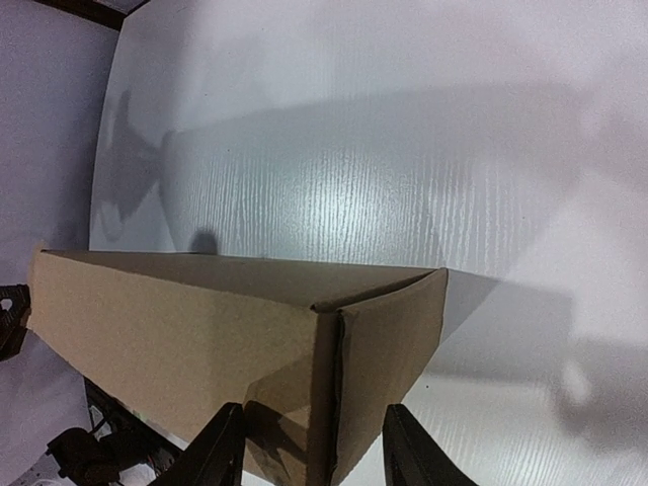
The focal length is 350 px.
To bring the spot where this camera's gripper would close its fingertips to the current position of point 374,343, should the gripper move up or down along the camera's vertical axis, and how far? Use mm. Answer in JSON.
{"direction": "up", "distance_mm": 21}

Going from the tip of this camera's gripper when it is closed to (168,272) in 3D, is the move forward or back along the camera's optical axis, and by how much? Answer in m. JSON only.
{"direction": "forward", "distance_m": 0.042}

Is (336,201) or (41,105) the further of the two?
(41,105)

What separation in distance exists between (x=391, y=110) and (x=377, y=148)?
32 mm

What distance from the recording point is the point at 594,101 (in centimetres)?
17.6

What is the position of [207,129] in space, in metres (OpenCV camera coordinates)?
(-0.119, -0.126, 0.355)

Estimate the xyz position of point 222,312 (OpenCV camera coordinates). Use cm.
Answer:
(-2.8, 2.0, 10.0)

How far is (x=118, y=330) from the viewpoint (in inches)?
5.16

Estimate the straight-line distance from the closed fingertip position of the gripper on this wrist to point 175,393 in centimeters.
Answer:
5.3

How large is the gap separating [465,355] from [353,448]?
0.165m

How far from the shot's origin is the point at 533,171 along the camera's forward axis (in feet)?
0.668

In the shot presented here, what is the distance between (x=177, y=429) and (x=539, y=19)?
33.9 centimetres

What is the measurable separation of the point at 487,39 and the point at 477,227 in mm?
147

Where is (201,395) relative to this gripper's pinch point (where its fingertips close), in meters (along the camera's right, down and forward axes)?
(-0.038, -0.002, 0.010)

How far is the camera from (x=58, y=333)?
173 millimetres

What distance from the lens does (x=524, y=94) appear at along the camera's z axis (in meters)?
0.202

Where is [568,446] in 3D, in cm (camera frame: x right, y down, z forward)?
(19.3, 15.4, 18.3)

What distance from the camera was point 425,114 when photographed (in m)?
0.241

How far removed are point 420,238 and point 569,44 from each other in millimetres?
195

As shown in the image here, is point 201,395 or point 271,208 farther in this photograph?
point 271,208

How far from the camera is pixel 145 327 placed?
0.394 feet

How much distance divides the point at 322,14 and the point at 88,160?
0.507 m

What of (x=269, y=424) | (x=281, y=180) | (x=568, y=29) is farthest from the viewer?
(x=281, y=180)

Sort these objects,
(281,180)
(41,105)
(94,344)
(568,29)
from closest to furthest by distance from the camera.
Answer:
(94,344) → (568,29) → (281,180) → (41,105)

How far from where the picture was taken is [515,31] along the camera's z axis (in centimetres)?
20.0

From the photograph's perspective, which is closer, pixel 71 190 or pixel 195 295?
pixel 195 295

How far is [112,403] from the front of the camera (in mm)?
492
